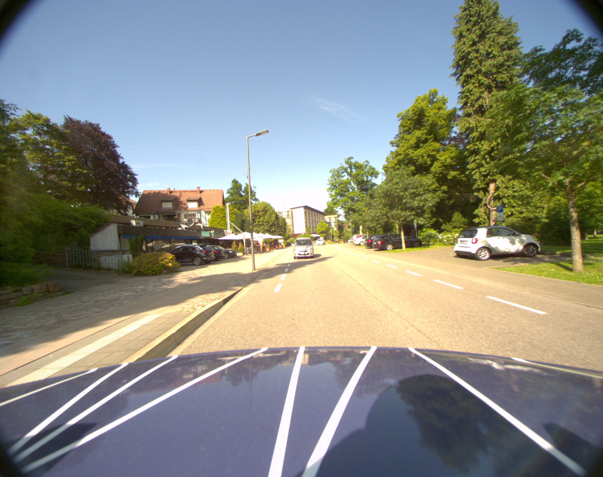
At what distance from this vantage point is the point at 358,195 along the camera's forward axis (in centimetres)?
4201

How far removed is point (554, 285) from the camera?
5743 millimetres

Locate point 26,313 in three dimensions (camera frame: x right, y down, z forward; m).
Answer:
(-7.13, 1.88, 5.47)

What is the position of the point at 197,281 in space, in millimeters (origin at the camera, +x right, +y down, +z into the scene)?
(-4522, 1765, 9120)

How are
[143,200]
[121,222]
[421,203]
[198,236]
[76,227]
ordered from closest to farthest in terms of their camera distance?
1. [76,227]
2. [421,203]
3. [121,222]
4. [198,236]
5. [143,200]

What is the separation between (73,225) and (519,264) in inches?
865

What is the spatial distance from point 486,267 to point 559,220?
7.26 metres

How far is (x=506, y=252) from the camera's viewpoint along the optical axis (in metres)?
9.45

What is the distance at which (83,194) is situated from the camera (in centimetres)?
3209

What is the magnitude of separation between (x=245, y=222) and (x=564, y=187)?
43.3 meters

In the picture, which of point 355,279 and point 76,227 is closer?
point 355,279

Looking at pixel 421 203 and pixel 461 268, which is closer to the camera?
pixel 461 268

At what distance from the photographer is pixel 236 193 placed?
233 feet

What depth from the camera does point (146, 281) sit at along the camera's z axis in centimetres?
975

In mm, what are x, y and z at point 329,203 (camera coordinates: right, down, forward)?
(6047, -8436, 48343)

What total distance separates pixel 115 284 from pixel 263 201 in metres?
41.8

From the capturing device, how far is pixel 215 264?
16.2 m

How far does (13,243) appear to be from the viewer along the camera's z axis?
21.8 ft

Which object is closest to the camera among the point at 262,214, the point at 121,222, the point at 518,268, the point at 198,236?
the point at 518,268

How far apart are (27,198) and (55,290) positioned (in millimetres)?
3412

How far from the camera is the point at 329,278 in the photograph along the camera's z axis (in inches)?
345

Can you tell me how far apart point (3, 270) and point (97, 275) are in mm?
4454

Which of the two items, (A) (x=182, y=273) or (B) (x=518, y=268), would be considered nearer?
(B) (x=518, y=268)
